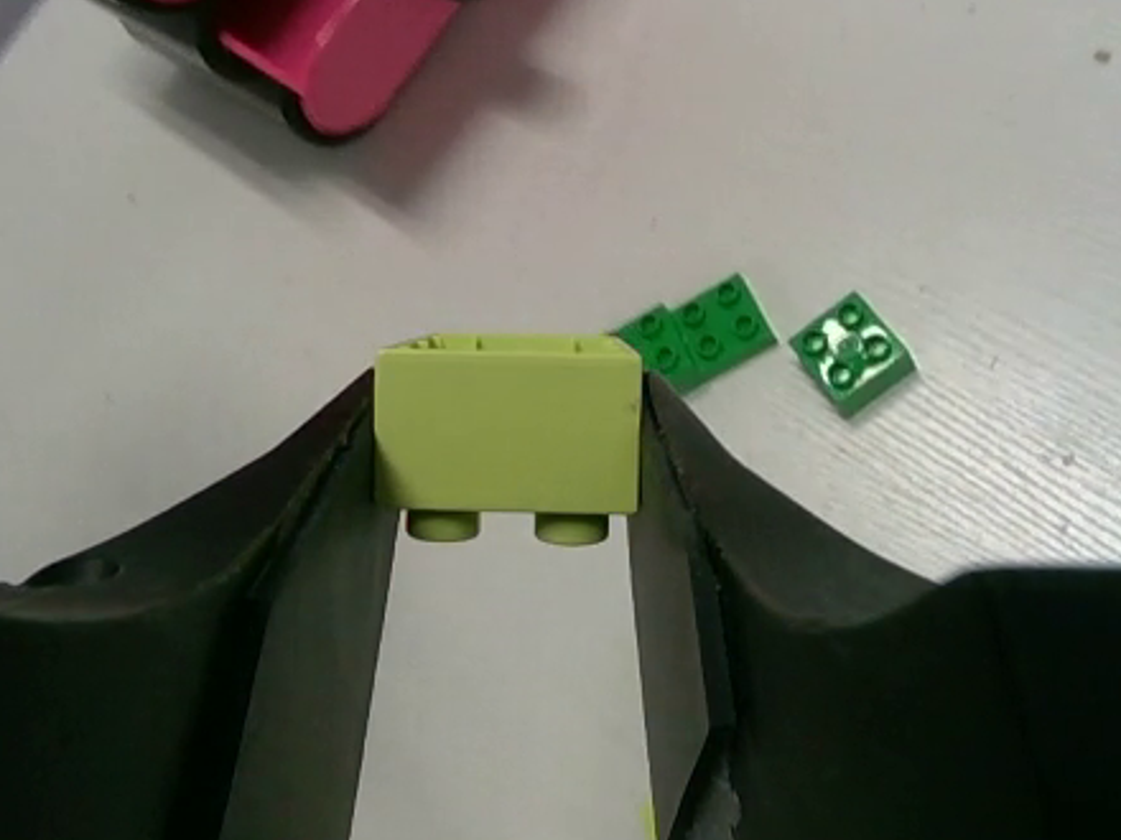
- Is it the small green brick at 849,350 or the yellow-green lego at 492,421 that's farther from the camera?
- the small green brick
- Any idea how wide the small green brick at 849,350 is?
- 3.1 cm
